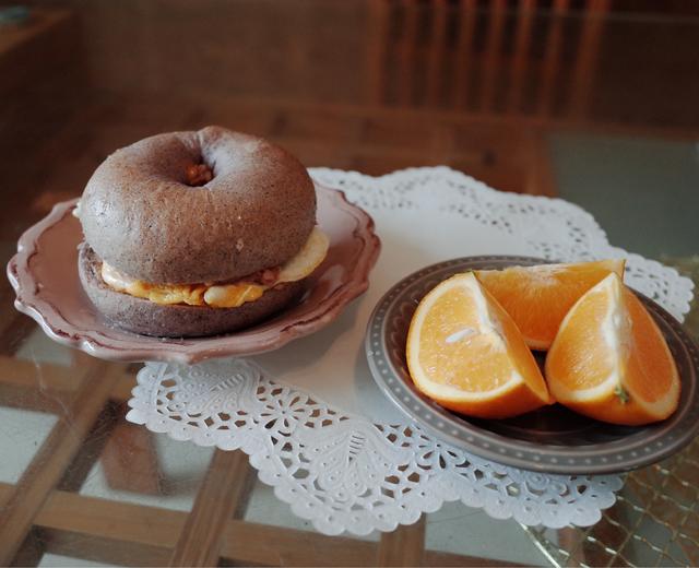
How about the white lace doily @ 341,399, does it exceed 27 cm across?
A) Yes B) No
B
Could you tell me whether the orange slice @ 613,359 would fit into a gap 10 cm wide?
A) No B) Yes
B
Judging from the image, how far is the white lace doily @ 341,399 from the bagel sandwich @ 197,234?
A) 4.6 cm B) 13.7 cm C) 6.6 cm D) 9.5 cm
D
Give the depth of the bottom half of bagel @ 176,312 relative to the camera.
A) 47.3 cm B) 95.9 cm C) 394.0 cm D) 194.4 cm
A
